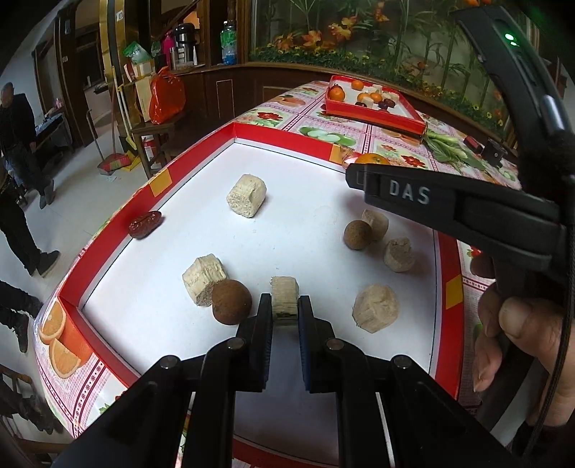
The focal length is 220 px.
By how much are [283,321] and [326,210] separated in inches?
4.35

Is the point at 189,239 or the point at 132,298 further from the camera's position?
the point at 189,239

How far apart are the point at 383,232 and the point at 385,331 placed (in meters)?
0.081

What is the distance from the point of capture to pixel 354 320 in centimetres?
13.2

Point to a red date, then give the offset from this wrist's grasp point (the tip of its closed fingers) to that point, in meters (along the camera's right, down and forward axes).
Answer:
(145, 224), offset (-0.113, -0.050, 0.023)

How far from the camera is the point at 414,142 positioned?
33.7cm

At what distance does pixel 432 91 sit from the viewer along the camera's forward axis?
0.833 m

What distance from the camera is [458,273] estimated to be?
0.433 ft

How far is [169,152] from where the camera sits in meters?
0.897

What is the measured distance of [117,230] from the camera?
0.142 metres

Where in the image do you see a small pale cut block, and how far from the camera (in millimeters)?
[285, 297], 114 millimeters

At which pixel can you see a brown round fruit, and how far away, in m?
(231, 301), 0.113 m

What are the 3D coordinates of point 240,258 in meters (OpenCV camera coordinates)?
(-0.032, 0.011, 0.156)

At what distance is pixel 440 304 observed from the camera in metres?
0.138

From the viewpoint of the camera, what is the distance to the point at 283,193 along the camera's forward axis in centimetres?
20.2

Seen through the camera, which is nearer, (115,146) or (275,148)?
(275,148)

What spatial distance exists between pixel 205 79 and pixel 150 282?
4.563 feet

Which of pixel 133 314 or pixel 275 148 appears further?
pixel 275 148

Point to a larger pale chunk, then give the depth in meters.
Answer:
(247, 195), 0.160 meters

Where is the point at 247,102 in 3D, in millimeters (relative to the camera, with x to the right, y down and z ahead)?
(-240, -911, 1206)

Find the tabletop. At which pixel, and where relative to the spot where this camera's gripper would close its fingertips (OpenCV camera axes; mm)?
(287, 119), offset (5, -240, 195)

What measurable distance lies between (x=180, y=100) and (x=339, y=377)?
4.911 ft
